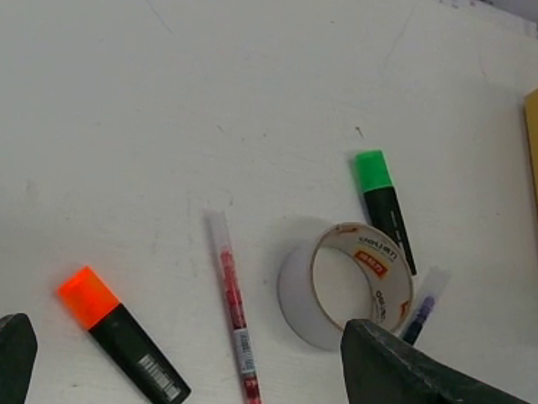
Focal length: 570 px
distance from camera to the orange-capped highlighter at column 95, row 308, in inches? 13.8 inches
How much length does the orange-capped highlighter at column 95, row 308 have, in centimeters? 10.4 centimeters
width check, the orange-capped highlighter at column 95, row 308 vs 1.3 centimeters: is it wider yes
